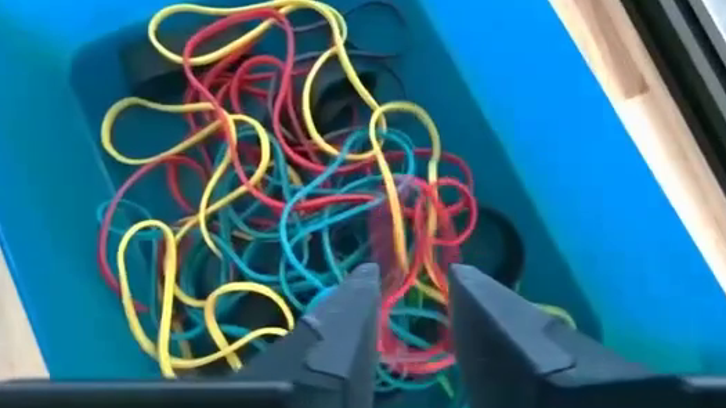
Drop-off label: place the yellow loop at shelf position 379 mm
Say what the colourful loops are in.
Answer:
The colourful loops are in a blue bin.
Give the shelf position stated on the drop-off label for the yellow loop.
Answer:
379 mm
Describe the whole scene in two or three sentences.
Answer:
A blue bin holds a tangled pile of thin, stretchy-looking loops in yellow, red and teal, with some black round items among them. The dark jaws of a gripper reach in from the bottom of the view. Parts of a light wooden surface show at the edges.
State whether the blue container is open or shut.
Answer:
Open
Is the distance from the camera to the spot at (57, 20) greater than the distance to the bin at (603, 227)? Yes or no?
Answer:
Yes
